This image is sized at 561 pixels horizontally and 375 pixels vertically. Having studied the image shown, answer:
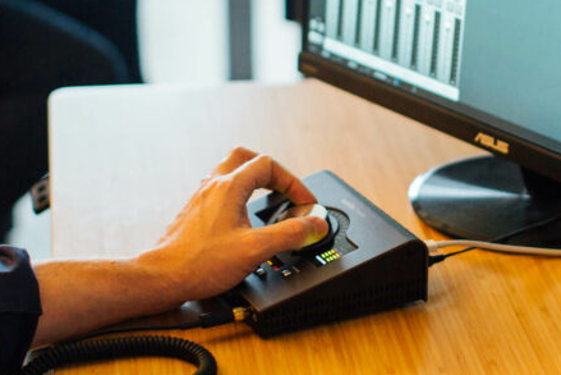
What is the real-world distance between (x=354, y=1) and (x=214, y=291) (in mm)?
372

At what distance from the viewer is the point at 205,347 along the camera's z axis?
3.40 feet

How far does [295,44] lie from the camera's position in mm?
3537

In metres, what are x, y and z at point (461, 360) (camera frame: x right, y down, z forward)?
(0.15, 0.15, 1.02)

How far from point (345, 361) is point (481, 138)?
0.30 m

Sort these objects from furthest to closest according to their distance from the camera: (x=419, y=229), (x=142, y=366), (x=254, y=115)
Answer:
(x=254, y=115) → (x=419, y=229) → (x=142, y=366)

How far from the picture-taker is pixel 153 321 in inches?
42.4

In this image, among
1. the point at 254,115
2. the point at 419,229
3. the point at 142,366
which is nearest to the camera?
the point at 142,366

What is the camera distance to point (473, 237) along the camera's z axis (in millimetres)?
1197

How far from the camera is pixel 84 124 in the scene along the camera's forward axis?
1.42 m

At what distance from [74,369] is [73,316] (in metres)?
0.05

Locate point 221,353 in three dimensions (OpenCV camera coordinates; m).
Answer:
(-0.05, 0.14, 1.04)

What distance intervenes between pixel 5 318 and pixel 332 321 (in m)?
0.28

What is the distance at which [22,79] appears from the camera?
2185 millimetres

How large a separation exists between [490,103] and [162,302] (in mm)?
380

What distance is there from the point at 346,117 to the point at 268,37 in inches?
85.6

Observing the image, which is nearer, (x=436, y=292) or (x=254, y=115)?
(x=436, y=292)

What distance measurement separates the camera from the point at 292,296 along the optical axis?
1048mm

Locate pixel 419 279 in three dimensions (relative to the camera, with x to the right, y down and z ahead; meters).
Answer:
(0.12, 0.08, 1.08)

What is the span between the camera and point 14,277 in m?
1.06

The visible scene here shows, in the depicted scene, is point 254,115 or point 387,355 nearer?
point 387,355

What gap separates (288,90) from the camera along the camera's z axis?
4.91 feet

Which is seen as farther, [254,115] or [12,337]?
[254,115]
